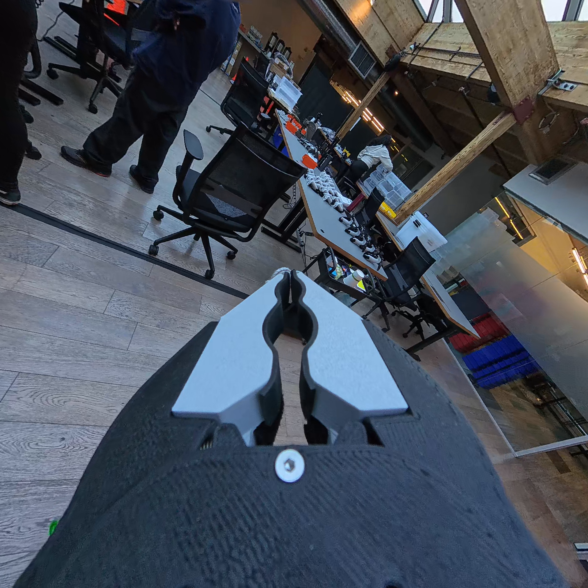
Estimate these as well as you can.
Prompt: What's nearer the camera in this picture, the point at (552, 168) or the point at (87, 206)?
A) the point at (87, 206) B) the point at (552, 168)
Response: A

Prompt: Camera distance of the black office chair at (235, 191)?
A) 1.5 metres B) 2.7 metres
Response: A

Prompt: Measure the black strip at (127, 250) to the black office chair at (235, 191), straight line.
A) 0.3 metres B) 0.8 metres
Response: B

Prompt: Looking at this photo, what's the depth of the point at (267, 214)?
A) 6.4 metres B) 3.1 metres
Response: B

Prompt: Quick check: how far is the point at (267, 214) from the point at (270, 385)?
A) 5.9 metres B) 3.2 metres C) 1.0 metres D) 1.8 metres
Response: B

Prompt: Is the separation between the point at (270, 385) and the camera under 0.15 metres?
A) Yes B) No
Response: A

